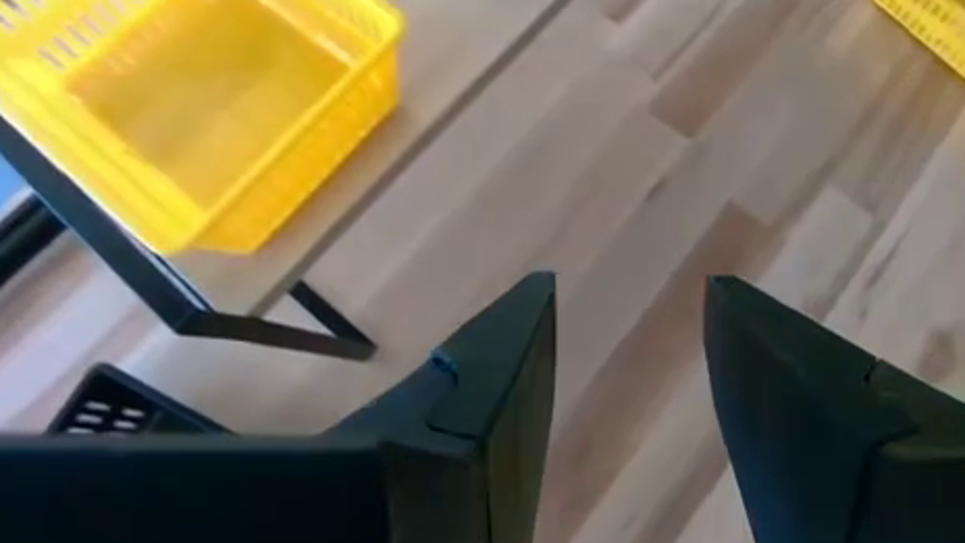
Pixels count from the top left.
(1) The yellow basket at pixel (163, 38) sits toward which compass direction, east or west, if this photo was taken with the camera level and looking north?
Solution: west
(2) Turning the camera which way, right or left, would succeed in moving the black basket at pixel (115, 404) toward the centre of the frame?
Solution: left
